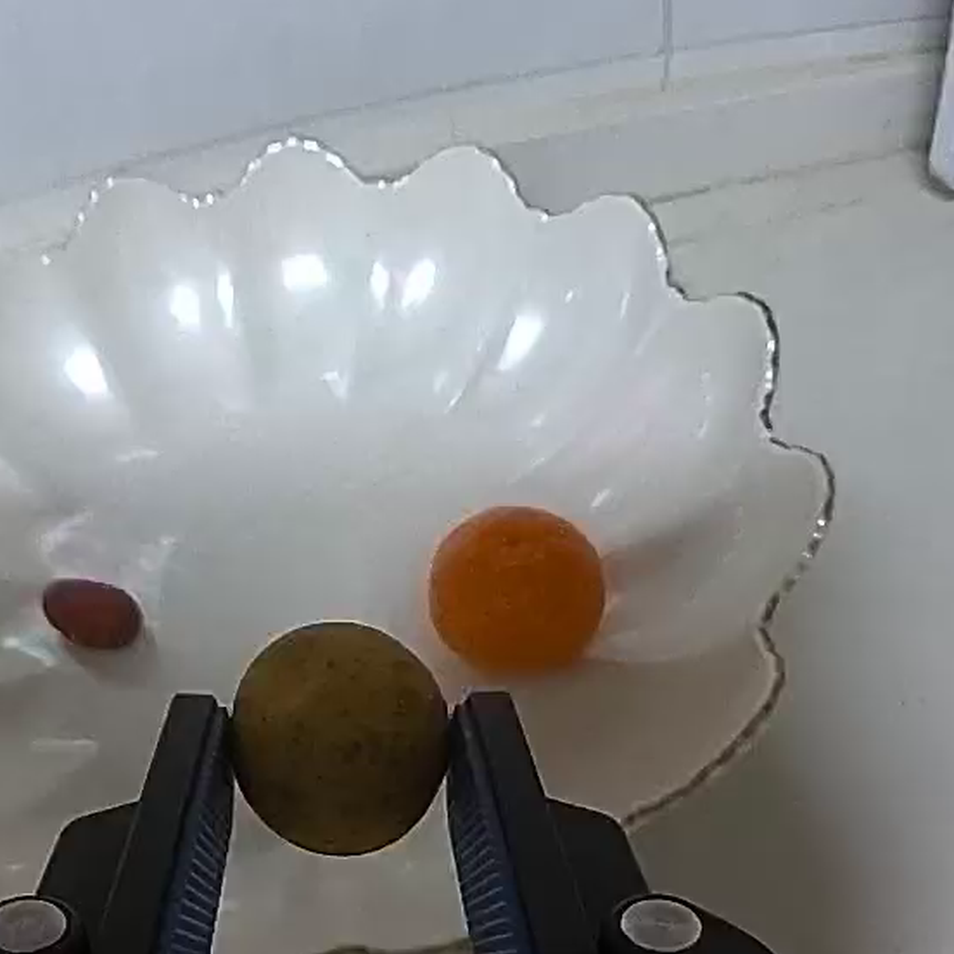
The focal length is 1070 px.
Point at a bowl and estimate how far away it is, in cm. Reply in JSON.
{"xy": [241, 407], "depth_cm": 36.3}
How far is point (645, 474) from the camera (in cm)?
28.8
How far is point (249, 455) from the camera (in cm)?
34.9
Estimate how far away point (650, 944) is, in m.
0.075
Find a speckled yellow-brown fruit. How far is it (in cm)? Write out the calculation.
Location: (337, 702)
Edge pixels: (339, 621), (339, 854)
Apparent size = 854 - 621 = 233 px
Actual size ≈ 2.7 cm
Depth = focal length · actual size / apparent size = 1070 · 2.7 / 233 = 12.4 cm
